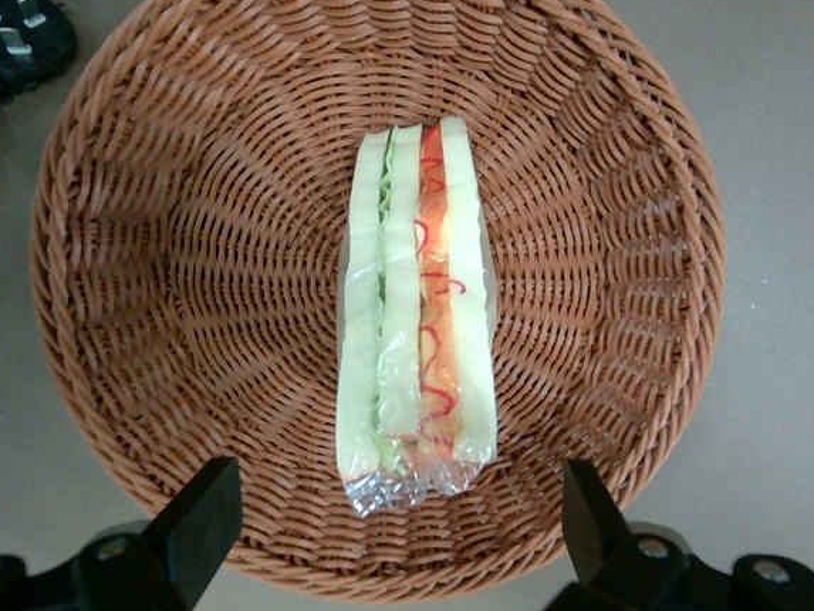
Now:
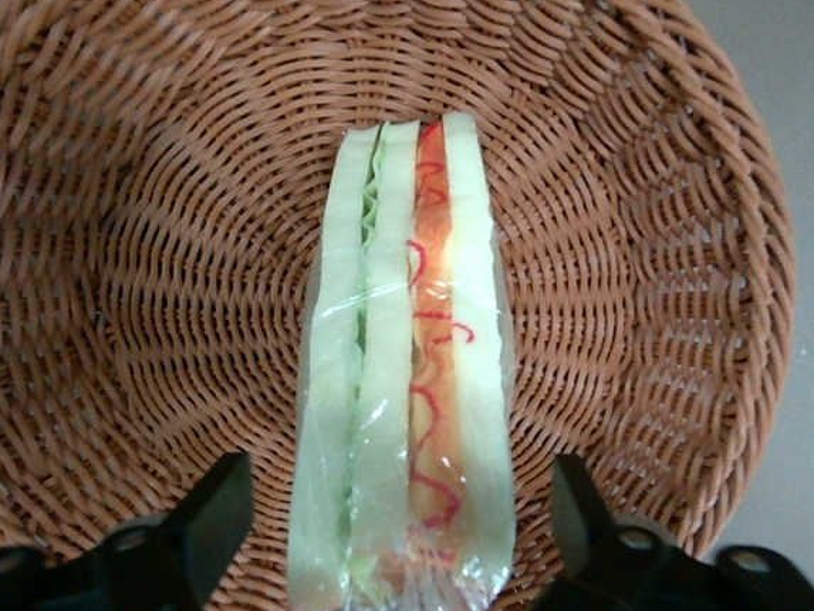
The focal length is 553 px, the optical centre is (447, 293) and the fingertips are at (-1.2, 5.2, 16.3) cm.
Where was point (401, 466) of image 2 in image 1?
[413, 375]
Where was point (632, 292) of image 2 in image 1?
[603, 258]
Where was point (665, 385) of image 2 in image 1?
[630, 333]
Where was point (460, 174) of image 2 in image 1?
[454, 166]
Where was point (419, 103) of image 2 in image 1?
[421, 109]
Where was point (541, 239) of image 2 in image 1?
[524, 216]
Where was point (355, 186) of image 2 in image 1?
[373, 179]
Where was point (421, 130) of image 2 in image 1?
[423, 132]
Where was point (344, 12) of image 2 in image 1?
[358, 38]
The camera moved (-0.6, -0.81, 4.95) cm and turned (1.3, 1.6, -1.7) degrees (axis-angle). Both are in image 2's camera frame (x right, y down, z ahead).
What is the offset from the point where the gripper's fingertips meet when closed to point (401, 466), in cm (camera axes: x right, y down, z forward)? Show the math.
Match in image 1: (413, 375)
Lens distortion: small
Without the rotation = (413, 375) rotated by (-1.3, -1.6, 1.7) degrees = (395, 387)
Parallax in y = 387 − 466 = -79 px
Pixels from centre = 387 − 293 = 94 px
Depth = (focal length × move down − pixels from centre × move ahead) / parallax = (553 × (-0.81) − 94 × 4.95) / (-79) = (-447.93 − 465.3) / (-79) = -913.23 / (-79) = 11.6 cm
Right of the camera = (x − centre x) × depth / focal length = (401 − 447) × 11.6 / 553 = -1.0 cm
Down from the camera = (y − centre y) × depth / focal length = (466 − 293) × 11.6 / 553 = 3.6 cm
From the fingertips = (right, down, depth) − fingertips = (-1.0, 3.6, 11.6) − (-1.2, 5.2, 16.3) = (0.2, -1.6, -4.7) cm
If I closed now, would that point be between the fingertips? no
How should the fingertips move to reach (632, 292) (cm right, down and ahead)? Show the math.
Match in image 1: (603, 258)
Lens distortion: small
Without the rotation = (603, 258) rotated by (-1.3, -1.6, 1.7) degrees = (587, 275)
Parallax in x = 587 − 632 = -45 px
Pixels from centre = 587 − 447 = 140 px
Depth = (focal length × move right − pixels from centre × move ahead) / parallax = (553 × (-0.6) − 140 × 4.95) / (-45) = (-331.8 − 693) / (-45) = -1024.8 / (-45) = 22.8 cm
Right of the camera = (x − centre x) × depth / focal length = (632 − 447) × 22.8 / 553 = 7.6 cm
Down from the camera = (y − centre y) × depth / focal length = (292 − 293) × 22.8 / 553 = 0.0 cm
From the fingertips = (right, down, depth) − fingertips = (7.6, 0.0, 22.8) − (-1.2, 5.2, 16.3) = (8.8, -5.2, 6.5) cm
If I closed now, would that point be between the fingertips? no
